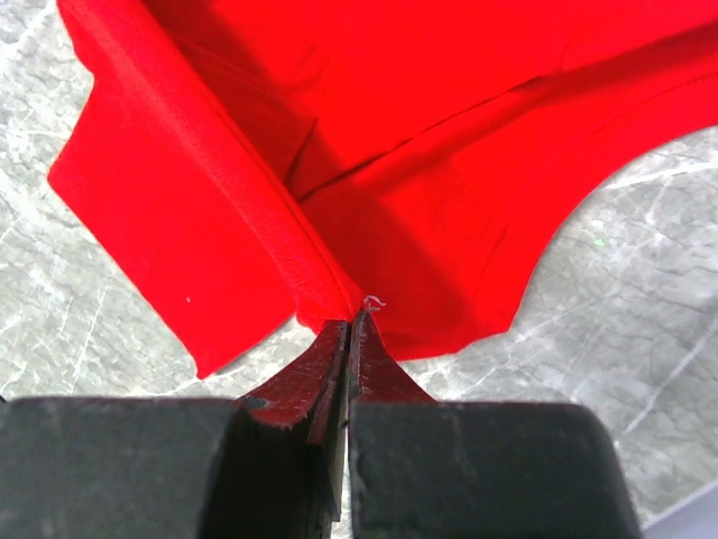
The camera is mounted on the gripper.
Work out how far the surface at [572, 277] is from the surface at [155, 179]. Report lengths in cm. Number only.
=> 22.0
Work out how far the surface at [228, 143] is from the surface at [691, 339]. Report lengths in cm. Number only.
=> 21.2
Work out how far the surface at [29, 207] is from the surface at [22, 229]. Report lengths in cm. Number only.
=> 1.9
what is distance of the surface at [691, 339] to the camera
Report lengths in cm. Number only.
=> 18.8
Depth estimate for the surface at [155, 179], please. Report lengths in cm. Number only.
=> 24.1
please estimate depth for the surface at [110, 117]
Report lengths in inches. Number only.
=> 9.4
